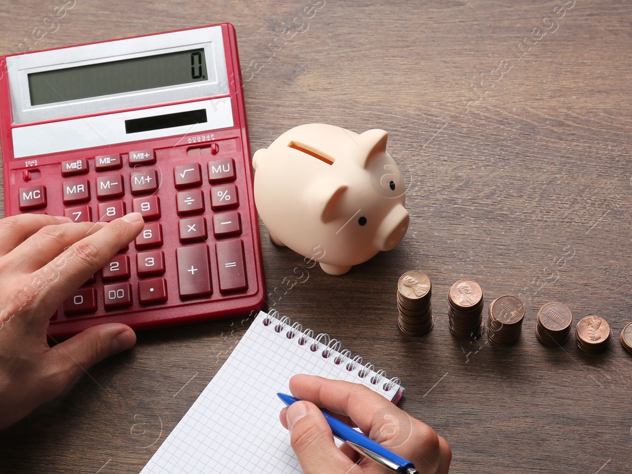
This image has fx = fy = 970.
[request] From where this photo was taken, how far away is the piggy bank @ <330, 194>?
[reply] 49.8 cm.
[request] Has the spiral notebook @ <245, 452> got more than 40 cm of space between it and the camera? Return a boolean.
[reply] true
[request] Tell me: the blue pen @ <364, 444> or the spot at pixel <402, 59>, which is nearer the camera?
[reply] The blue pen @ <364, 444> is in front.
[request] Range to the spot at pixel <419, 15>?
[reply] It's about 63.7 cm away.
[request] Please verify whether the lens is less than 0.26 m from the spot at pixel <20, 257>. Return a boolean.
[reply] false
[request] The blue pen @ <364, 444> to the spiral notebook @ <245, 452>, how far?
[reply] It comes to 8.7 cm.
